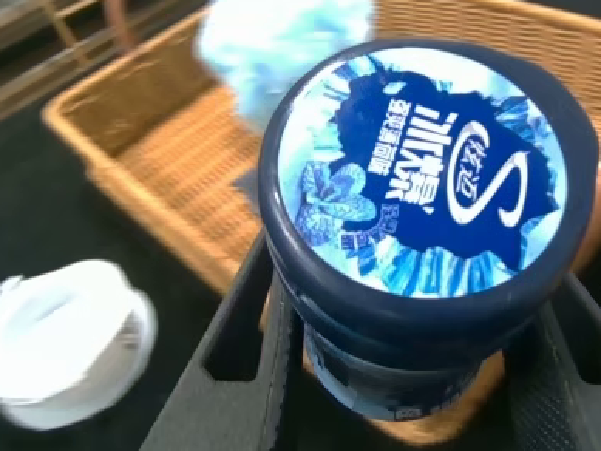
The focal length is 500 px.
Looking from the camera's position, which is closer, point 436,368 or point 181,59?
point 436,368

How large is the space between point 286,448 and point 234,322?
2.3cm

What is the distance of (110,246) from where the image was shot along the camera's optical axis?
0.418 meters

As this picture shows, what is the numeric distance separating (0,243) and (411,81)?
472mm

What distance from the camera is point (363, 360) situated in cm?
7.1

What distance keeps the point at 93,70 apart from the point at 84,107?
0.483 ft

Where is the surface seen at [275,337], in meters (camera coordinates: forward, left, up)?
(0.082, 0.004, -0.018)

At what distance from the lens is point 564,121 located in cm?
6.3

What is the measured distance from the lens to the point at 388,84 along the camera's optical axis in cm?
6.8

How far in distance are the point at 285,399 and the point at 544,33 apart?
0.378 metres

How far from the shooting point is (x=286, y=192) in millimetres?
64

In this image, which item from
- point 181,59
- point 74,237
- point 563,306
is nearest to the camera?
point 563,306

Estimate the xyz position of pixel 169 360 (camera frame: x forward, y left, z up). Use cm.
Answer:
(32.8, 8.2, -8.6)

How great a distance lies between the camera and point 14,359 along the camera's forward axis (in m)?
0.316

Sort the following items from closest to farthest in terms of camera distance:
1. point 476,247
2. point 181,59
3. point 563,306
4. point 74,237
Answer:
point 476,247 → point 563,306 → point 74,237 → point 181,59

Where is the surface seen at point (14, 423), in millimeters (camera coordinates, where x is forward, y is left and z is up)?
(327, 176, -124)

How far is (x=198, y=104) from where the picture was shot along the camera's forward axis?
50.5cm

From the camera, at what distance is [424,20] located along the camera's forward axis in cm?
44.2

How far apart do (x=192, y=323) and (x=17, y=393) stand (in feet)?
0.337

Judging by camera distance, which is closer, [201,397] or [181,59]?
[201,397]

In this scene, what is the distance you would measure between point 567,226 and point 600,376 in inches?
1.23

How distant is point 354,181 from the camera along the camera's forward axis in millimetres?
63

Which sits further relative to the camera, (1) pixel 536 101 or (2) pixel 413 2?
(2) pixel 413 2
